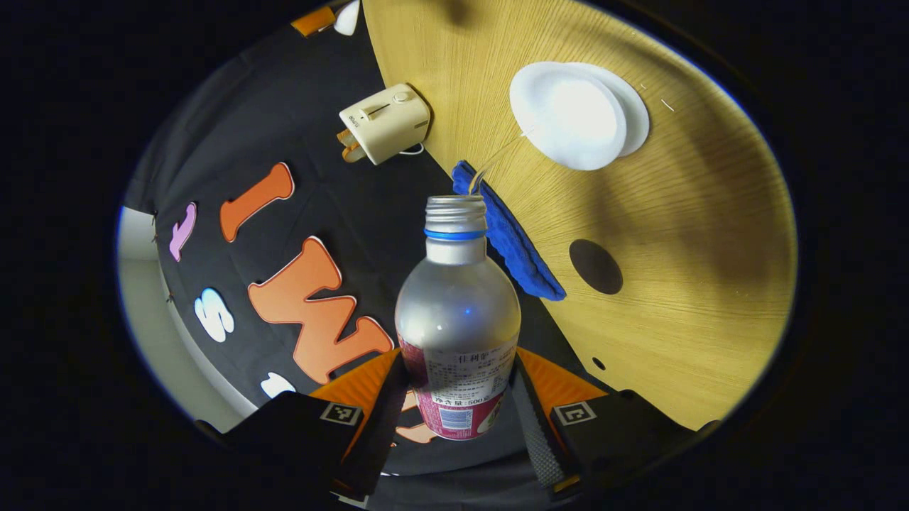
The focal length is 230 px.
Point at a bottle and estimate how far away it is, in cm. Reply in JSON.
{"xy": [459, 307], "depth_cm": 8.5}
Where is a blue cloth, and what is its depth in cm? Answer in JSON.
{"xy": [528, 268], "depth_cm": 36.8}
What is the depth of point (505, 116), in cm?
20.0
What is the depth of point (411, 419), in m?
0.489
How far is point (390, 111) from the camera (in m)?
0.312
